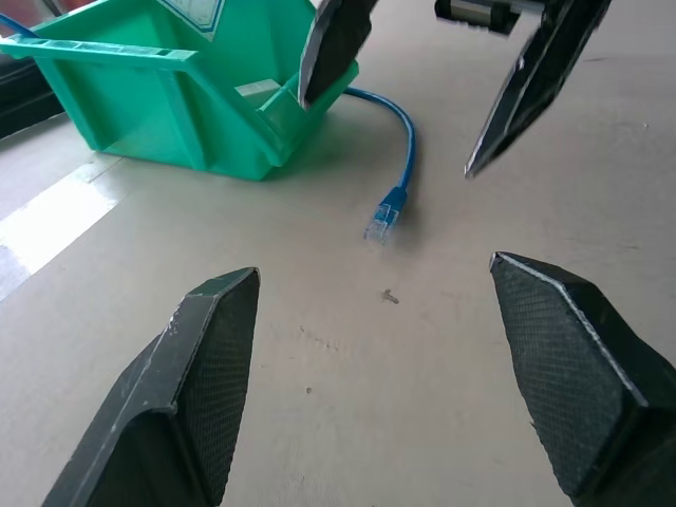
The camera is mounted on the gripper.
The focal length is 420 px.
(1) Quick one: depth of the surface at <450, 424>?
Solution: Estimated at 5.5 in.
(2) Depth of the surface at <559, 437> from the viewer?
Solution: It's 2.9 in away.
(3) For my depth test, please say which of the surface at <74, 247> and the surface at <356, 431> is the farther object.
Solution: I'd go with the surface at <74, 247>.
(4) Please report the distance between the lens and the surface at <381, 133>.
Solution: Approximately 11.0 in.
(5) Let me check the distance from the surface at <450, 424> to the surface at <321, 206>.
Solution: It comes to 5.3 in.
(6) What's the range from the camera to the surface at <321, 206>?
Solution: Looks like 9.1 in.
